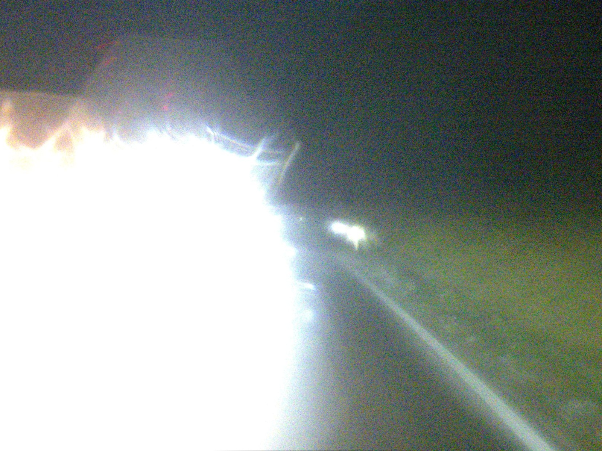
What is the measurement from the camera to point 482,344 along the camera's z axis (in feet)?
45.7

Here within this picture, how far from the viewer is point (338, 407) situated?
9.62 meters

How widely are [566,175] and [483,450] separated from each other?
20.3m

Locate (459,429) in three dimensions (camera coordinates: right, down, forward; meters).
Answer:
(1.10, 1.40, 8.93)

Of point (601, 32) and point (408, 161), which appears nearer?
point (601, 32)

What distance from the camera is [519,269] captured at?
23.0 m

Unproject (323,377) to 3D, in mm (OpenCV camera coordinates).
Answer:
(201, 1338, 11426)

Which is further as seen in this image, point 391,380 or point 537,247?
point 537,247

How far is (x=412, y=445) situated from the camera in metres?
8.13

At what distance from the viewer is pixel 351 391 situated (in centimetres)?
1062

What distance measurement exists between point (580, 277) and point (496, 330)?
3.22 meters

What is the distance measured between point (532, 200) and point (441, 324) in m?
10.2

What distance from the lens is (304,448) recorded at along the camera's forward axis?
26.5 ft

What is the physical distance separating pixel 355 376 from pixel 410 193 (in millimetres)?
48233

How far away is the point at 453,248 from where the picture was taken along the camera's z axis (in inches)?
1253

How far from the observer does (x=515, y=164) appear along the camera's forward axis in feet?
116

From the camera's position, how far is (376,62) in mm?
67820

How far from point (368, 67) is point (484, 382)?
190 ft

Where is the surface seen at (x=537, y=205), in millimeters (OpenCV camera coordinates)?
(4860, -415, 26434)

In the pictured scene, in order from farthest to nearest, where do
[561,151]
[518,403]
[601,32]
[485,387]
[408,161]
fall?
[408,161]
[561,151]
[601,32]
[485,387]
[518,403]

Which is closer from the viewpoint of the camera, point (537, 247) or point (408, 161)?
point (537, 247)

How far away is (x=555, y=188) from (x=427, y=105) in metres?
26.7

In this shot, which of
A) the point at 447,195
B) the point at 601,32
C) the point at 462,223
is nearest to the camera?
the point at 601,32
